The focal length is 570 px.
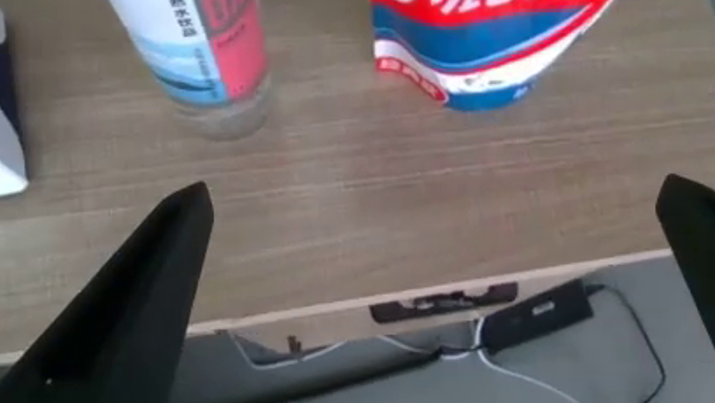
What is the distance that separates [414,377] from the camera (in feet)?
3.361

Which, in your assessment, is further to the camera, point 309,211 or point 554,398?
point 554,398

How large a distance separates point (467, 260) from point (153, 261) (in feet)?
0.793

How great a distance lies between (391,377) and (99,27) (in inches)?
32.54

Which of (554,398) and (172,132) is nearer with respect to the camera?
(172,132)

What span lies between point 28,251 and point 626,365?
1.056m

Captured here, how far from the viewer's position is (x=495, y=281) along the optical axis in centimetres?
31.9

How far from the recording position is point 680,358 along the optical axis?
3.475 ft

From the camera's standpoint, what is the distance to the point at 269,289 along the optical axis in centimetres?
30.5

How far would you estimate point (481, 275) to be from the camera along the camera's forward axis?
31.3 centimetres

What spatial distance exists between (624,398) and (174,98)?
1.051 m

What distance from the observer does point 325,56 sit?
0.348 metres

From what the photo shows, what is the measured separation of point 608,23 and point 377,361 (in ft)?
2.580

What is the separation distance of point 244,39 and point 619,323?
40.98 inches

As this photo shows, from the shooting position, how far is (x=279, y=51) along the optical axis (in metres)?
0.347

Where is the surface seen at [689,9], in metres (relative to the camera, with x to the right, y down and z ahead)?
(0.224, -0.129, 0.376)

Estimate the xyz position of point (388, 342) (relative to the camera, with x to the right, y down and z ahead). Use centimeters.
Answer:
(5.9, 26.2, 104.6)

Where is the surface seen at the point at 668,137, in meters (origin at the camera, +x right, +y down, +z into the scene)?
(0.193, -0.040, 0.344)

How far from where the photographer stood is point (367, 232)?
0.317m

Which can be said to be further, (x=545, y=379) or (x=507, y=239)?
(x=545, y=379)

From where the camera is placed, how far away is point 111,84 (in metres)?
0.334
